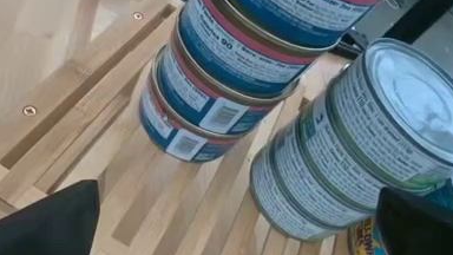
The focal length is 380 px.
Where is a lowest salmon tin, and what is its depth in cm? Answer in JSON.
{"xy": [188, 142], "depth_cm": 24.6}
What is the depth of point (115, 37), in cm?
30.8
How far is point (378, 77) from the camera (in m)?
0.200
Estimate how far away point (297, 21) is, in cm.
16.8
